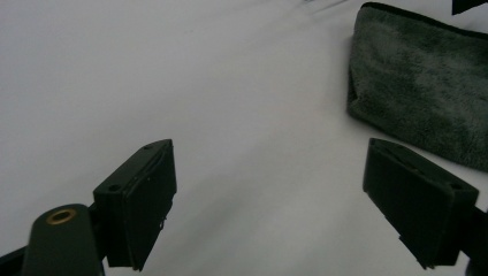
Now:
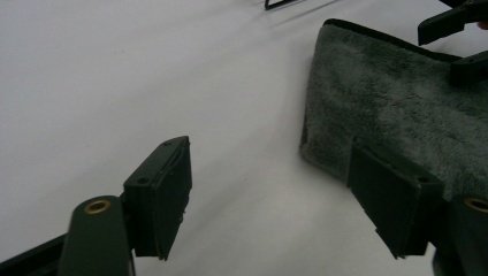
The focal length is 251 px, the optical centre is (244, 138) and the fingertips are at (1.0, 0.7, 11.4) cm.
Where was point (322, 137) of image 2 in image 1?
[371, 91]
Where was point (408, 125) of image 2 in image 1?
[441, 89]
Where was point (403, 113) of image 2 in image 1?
[436, 79]
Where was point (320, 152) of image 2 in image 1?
[370, 103]
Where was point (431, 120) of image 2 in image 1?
[462, 85]
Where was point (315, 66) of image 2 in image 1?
[357, 41]
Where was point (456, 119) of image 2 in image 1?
[485, 85]
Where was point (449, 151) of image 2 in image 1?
[480, 109]
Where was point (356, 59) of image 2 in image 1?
[391, 36]
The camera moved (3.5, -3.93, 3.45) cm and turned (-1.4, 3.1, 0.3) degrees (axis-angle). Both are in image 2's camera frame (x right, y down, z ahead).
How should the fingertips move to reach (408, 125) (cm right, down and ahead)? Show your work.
Same point in image 1: (441, 89)
Lens distortion: small
Corrected for the turn = (441, 89) rotated by (1.4, -3.1, -0.3) degrees = (421, 84)
Parallax in y = 84 - 125 = -41 px
Pixels from centre = 84 - 138 = -54 px
Depth = (focal length · move down - pixels from centre · move ahead) / parallax = (251 · (-3.93) - (-54) · 3.45) / (-41) = (-986.43 - (-186.3)) / (-41) = -800.13 / (-41) = 19.5 cm
Right of the camera ≈ 12.9 cm
Down from the camera ≈ -1.0 cm
From the fingertips = (right, down, depth) - fingertips = (12.9, -1.0, 19.5) - (1.0, 0.7, 11.4) = (11.9, -1.7, 8.1) cm
If I closed now, would that point be between the fingertips? no
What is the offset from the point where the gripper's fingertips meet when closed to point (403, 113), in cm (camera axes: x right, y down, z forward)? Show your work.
Same point in image 1: (436, 79)
Lens distortion: small
Corrected for the turn = (436, 79) rotated by (1.4, -3.1, -0.3) degrees = (416, 74)
Parallax in y = 74 - 113 = -39 px
Pixels from centre = 74 - 138 = -64 px
Depth = (focal length · move down - pixels from centre · move ahead) / parallax = (251 · (-3.93) - (-64) · 3.45) / (-39) = (-986.43 - (-220.8)) / (-39) = -765.63 / (-39) = 19.6 cm
Right of the camera ≈ 12.6 cm
Down from the camera ≈ -2.0 cm
From the fingertips = (right, down, depth) - fingertips = (12.6, -2.0, 19.6) - (1.0, 0.7, 11.4) = (11.6, -2.7, 8.2) cm
If I closed now, would that point be between the fingertips? no
